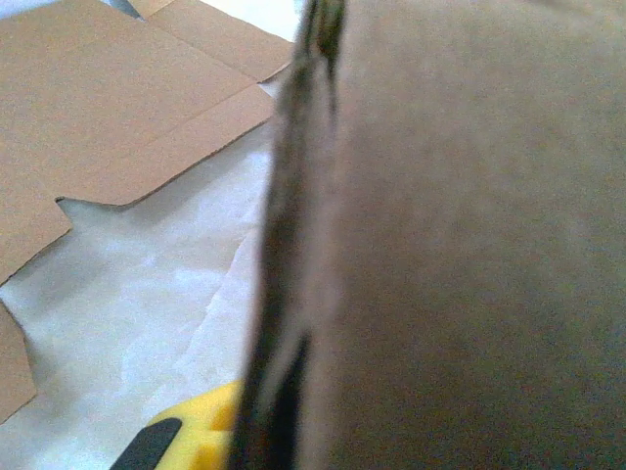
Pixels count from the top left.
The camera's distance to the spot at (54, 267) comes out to 19 cm.
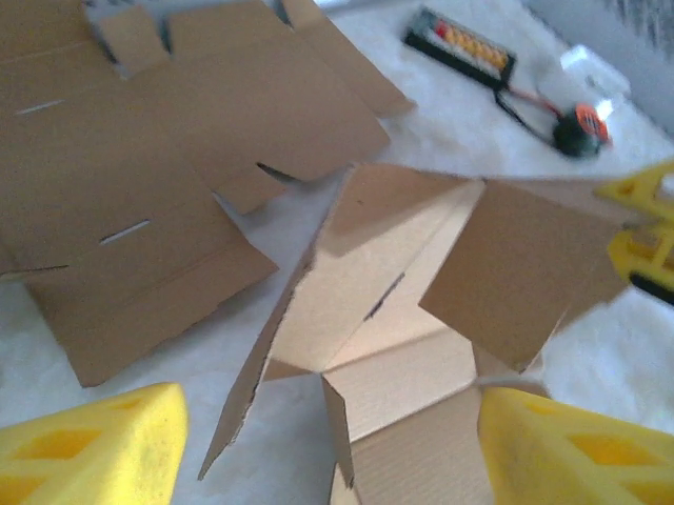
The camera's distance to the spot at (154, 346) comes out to 28 cm.
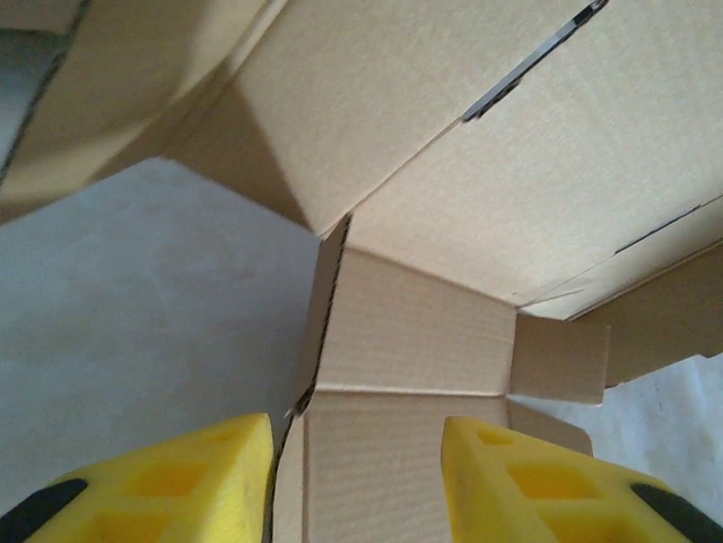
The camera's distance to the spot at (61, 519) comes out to 6 cm.
